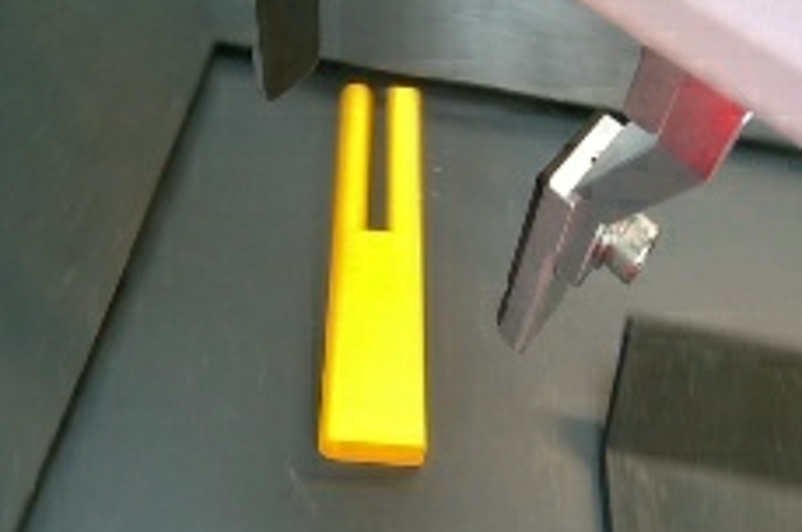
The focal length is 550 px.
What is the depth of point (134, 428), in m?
0.213
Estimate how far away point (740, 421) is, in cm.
20.1
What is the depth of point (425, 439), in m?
0.201
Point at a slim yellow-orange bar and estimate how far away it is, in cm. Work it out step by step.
Pixel: (372, 386)
Opposite edges: (330, 274), (422, 274)
Size in the image = 422 - 330 = 92 px
Actual size ≈ 3.8 cm
Distance from the camera = focal length × actual size / size in the image = 550 × 3.8 / 92 = 22.7 cm
